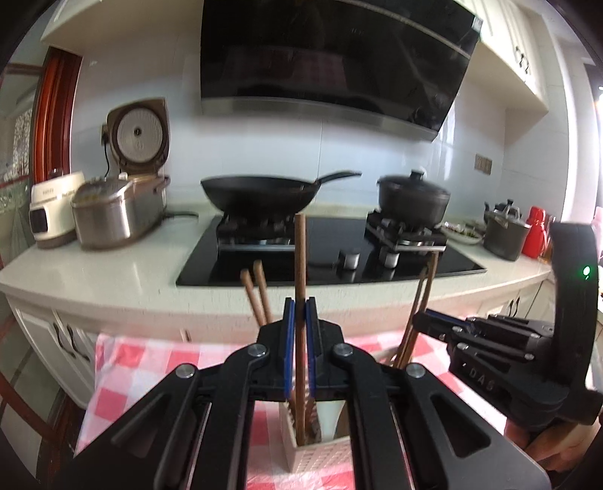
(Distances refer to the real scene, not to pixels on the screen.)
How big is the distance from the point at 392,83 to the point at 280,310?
0.783 m

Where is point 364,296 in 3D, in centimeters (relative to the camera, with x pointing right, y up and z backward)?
(11.8, -8.9, -41.1)

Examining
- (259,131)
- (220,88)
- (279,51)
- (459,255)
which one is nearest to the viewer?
(279,51)

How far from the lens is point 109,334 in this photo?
339 mm

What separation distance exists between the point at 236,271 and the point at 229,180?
337mm

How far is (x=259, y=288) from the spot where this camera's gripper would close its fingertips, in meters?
0.035

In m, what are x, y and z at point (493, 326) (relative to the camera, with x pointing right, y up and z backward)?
(0.156, -0.064, -0.132)

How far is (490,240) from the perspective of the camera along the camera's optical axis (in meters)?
0.691

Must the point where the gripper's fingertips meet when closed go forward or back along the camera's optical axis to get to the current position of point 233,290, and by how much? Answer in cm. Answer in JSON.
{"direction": "forward", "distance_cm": 26.5}

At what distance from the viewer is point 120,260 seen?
444mm

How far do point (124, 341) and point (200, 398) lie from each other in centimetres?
44.6

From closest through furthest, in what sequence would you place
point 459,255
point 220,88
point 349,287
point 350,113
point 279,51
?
point 349,287
point 279,51
point 220,88
point 459,255
point 350,113

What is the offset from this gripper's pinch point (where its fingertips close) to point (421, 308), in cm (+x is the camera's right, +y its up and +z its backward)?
(12.9, -2.9, -8.7)

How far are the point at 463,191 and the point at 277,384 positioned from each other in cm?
137.0

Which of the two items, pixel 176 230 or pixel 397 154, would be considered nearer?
pixel 176 230

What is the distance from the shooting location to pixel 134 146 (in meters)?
0.617

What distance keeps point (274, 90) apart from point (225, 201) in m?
0.418

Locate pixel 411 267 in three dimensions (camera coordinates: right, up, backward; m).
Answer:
(0.273, -0.048, -0.527)

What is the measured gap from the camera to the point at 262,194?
1.559ft

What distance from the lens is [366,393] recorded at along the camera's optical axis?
56 mm

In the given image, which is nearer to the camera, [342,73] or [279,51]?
[279,51]

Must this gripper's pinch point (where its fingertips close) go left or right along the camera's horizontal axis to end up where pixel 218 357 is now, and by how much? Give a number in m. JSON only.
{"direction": "left", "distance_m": 0.144}

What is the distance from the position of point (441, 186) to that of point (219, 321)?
115.0cm

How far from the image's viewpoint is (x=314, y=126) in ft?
2.627

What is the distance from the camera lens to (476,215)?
1.112 meters

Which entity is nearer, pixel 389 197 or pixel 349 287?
pixel 349 287

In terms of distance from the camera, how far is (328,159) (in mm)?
863
